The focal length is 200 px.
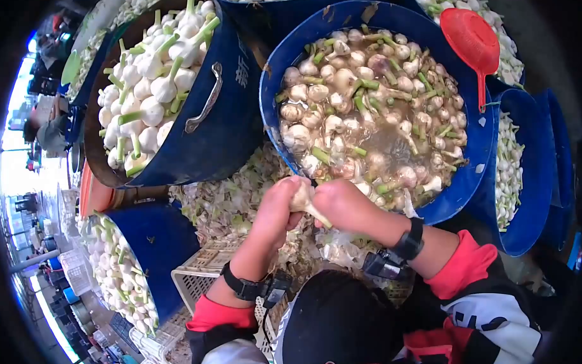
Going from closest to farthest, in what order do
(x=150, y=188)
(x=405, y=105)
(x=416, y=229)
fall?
1. (x=416, y=229)
2. (x=405, y=105)
3. (x=150, y=188)

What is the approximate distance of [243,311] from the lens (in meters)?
0.238

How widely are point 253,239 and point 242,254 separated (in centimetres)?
2.8

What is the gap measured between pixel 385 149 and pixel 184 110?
452 mm

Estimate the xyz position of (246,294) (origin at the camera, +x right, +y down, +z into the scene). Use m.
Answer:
(-0.066, 0.163, 0.245)

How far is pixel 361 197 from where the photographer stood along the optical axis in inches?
9.51

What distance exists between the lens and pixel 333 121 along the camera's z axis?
0.431m

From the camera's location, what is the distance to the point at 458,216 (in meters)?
0.389

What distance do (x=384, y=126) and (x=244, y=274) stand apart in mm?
451

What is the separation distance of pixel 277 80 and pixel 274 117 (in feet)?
0.320

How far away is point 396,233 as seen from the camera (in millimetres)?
218

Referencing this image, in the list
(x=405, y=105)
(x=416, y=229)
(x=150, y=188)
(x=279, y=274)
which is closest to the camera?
(x=416, y=229)

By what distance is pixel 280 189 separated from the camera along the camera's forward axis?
0.255 m

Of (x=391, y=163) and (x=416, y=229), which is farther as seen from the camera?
(x=391, y=163)

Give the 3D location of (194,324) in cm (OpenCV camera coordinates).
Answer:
(-15.0, 21.9, 21.3)

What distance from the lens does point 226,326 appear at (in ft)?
0.681

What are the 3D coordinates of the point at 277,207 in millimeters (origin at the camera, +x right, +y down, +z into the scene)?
(-18, 34, 252)

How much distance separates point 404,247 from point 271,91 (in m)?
0.411

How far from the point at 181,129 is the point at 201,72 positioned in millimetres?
103

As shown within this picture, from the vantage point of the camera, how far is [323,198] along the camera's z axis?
0.269m

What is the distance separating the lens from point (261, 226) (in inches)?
10.00
